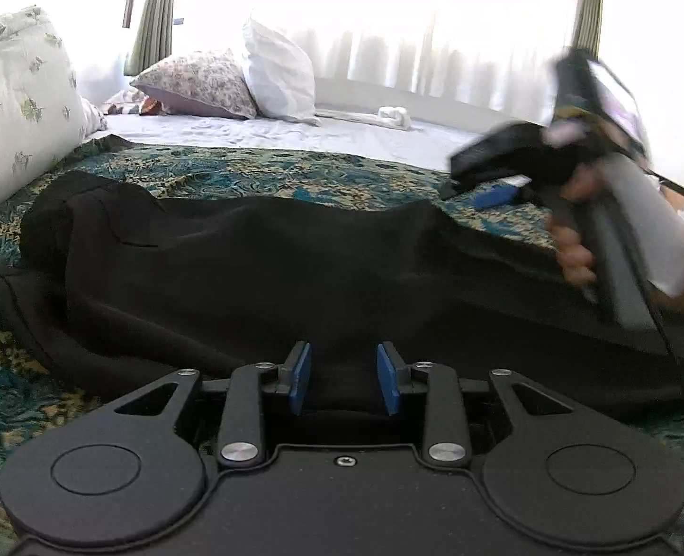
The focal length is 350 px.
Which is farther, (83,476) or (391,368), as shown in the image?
(391,368)

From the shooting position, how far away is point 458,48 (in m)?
1.37

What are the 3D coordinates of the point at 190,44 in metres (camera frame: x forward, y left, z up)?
(1.291, 0.718, 1.085)

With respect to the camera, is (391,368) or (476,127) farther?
(476,127)

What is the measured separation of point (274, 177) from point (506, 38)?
1647mm

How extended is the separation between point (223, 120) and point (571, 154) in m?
0.88

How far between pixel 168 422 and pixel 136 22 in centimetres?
178.4

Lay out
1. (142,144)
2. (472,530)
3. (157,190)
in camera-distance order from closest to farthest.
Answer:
(472,530) < (157,190) < (142,144)

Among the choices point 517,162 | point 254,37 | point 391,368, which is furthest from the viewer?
point 254,37

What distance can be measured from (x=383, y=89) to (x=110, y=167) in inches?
54.41

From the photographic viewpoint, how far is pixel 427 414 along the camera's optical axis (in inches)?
2.94

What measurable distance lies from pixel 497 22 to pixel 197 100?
145.4cm

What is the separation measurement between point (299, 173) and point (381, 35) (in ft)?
4.36

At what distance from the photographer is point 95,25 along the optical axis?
2.987 ft

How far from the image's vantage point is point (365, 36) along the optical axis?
1350 millimetres

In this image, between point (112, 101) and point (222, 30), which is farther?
point (222, 30)

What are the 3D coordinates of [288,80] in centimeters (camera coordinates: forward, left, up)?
(91.1, 15.6, 57.1)

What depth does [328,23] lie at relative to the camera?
131.6 centimetres

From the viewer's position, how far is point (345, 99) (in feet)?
4.89

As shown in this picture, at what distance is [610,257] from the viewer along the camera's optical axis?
0.19m

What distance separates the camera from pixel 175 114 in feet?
3.09

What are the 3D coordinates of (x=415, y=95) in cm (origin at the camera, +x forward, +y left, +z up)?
(148.9, -34.6, 85.6)

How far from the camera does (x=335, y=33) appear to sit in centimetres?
134.2
